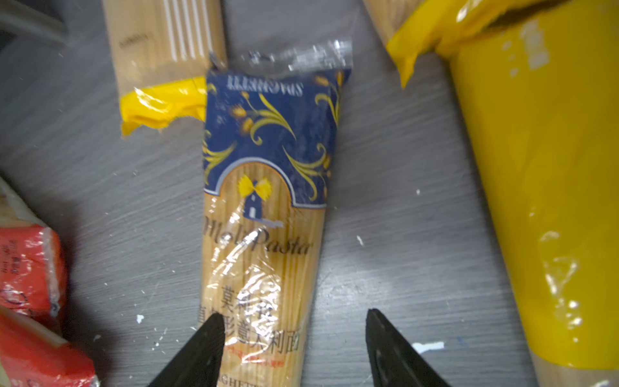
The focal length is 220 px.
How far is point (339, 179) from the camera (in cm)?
13.8
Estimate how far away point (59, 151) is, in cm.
21.4
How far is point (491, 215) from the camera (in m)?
0.11
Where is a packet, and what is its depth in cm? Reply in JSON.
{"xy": [271, 110], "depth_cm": 11.6}
